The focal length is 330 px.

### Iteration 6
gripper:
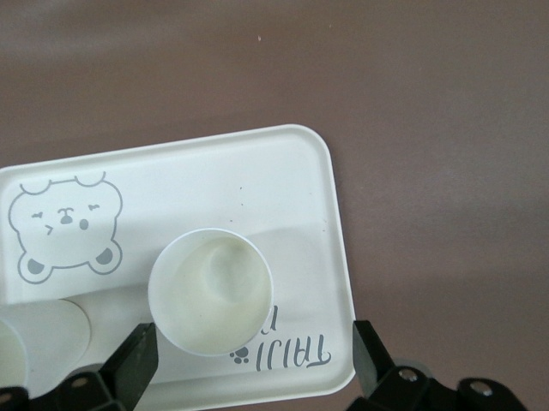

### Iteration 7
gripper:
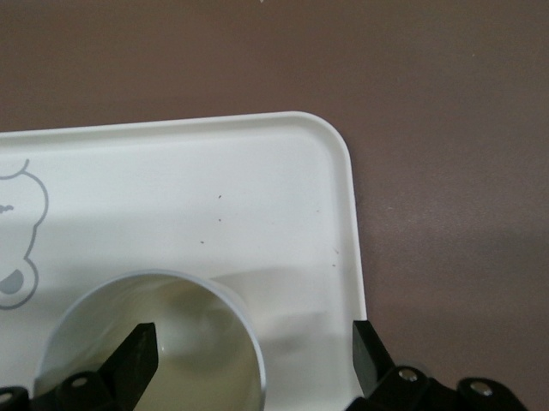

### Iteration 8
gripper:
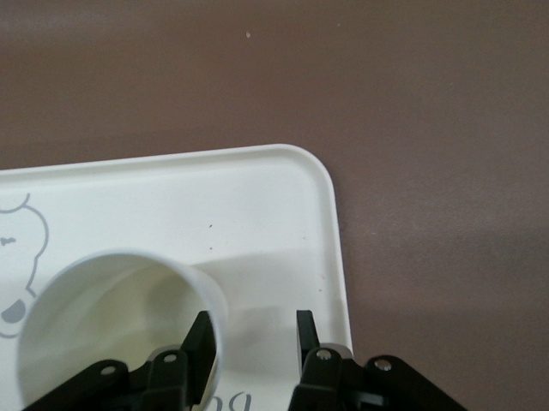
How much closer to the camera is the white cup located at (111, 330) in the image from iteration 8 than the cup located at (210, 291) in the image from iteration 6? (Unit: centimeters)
10.2 cm.
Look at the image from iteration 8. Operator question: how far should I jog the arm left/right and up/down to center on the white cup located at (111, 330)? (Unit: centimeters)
Left by 8.0 cm, then down by 1.0 cm.
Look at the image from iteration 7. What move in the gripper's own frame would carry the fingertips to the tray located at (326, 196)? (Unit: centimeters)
Right by 4.1 cm, then up by 6.1 cm, then forward by 4.4 cm.
